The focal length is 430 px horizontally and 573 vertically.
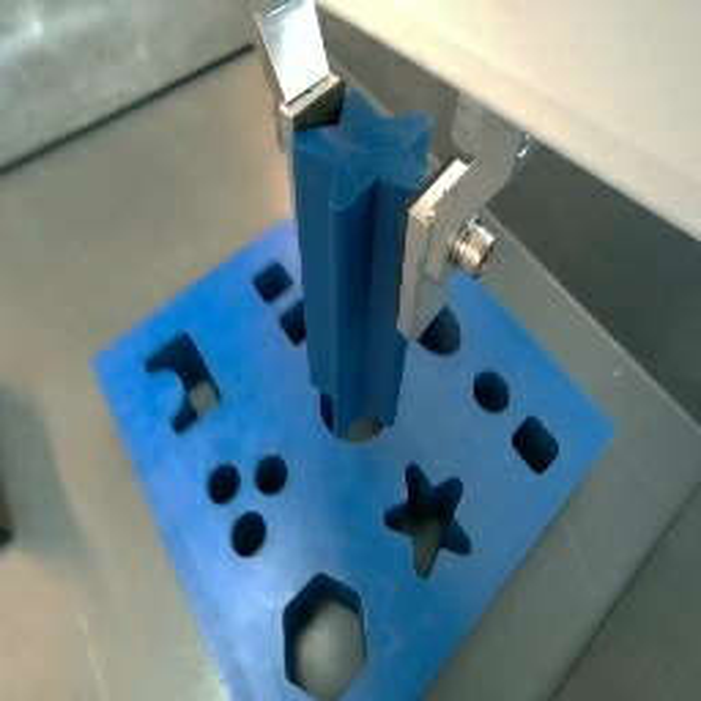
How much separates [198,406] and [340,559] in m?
0.145

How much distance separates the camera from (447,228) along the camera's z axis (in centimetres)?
10.4

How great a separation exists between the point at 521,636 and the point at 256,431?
177 mm

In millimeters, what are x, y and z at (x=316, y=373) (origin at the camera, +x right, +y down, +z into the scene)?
(-11, 7, 182)

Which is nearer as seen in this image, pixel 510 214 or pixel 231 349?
pixel 231 349

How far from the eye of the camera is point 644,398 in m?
0.310

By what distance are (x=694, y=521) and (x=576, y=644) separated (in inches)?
3.79

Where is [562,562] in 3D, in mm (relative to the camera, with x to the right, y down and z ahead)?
(136, 98, 261)

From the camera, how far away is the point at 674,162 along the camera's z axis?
64mm

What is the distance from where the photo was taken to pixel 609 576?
258 millimetres

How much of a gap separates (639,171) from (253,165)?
1.286 feet

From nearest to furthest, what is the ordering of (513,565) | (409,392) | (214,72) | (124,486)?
(513,565)
(409,392)
(124,486)
(214,72)

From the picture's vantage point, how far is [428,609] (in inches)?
8.17

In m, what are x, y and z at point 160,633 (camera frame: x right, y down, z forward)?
(-0.108, 0.126, 0.250)

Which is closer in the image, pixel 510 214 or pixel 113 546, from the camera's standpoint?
pixel 113 546

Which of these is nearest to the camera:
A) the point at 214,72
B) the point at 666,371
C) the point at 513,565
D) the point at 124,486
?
the point at 513,565

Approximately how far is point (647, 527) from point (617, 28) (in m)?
0.287

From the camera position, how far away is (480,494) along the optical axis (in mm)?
231

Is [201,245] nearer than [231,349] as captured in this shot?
No

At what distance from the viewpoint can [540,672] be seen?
0.236m

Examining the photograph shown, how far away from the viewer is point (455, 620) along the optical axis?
20.5 cm

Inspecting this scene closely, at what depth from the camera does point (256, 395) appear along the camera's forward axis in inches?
10.15

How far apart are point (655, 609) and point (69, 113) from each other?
0.574 m
